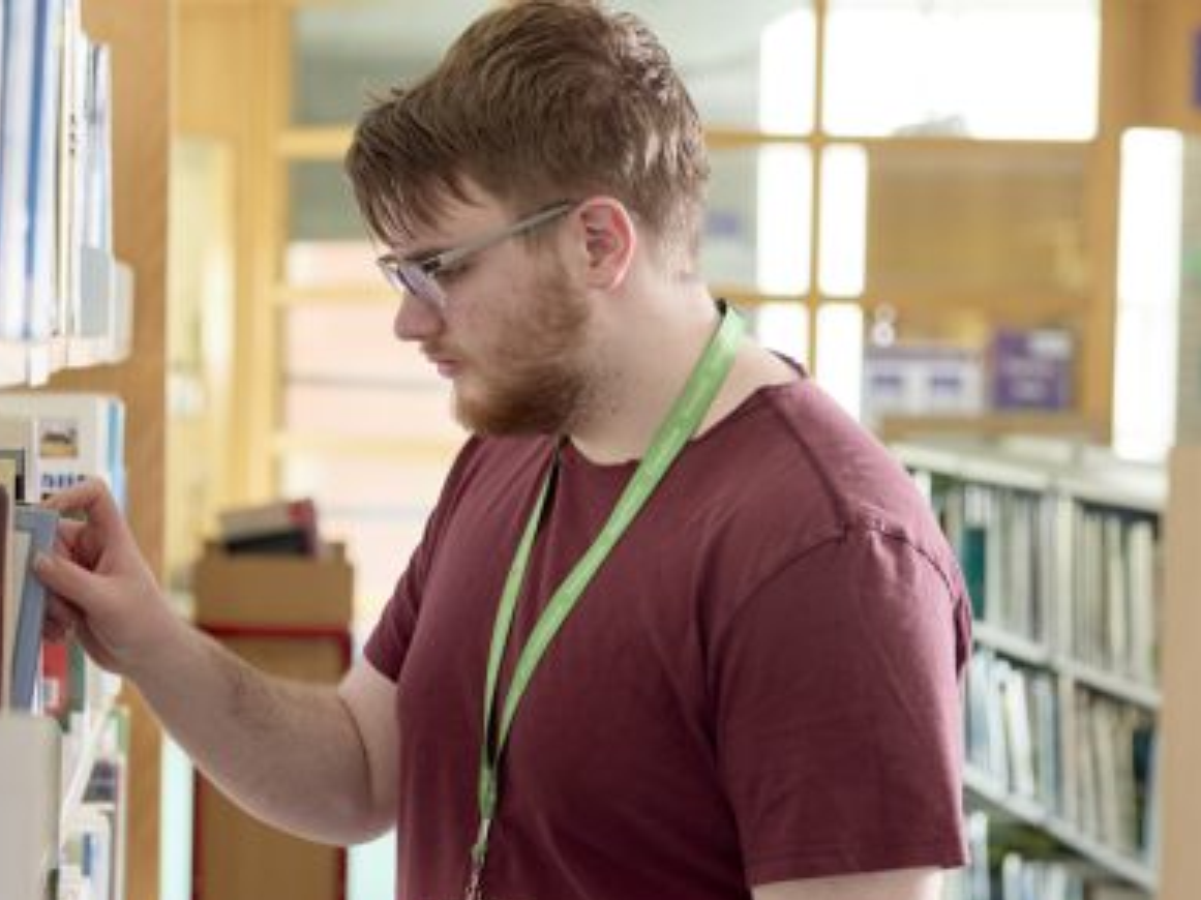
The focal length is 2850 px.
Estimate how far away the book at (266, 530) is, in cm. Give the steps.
Endpoints: (218, 527), (319, 527)
Actual span ≈ 22.2 cm
Span in pixels = 319 - 218 = 101 px
Distance from the camera = focal length × actual span / span in pixels = 2850 × 22.2 / 101 = 626.4 cm
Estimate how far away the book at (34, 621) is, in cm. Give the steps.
Endpoints: (37, 505), (26, 711)
Actual span ≈ 14.0 cm
Span in pixels = √((37 - 26)² + (711 - 505)²) = 206 px
Distance from the camera = focal length × actual span / span in pixels = 2850 × 14.0 / 206 = 193.7 cm
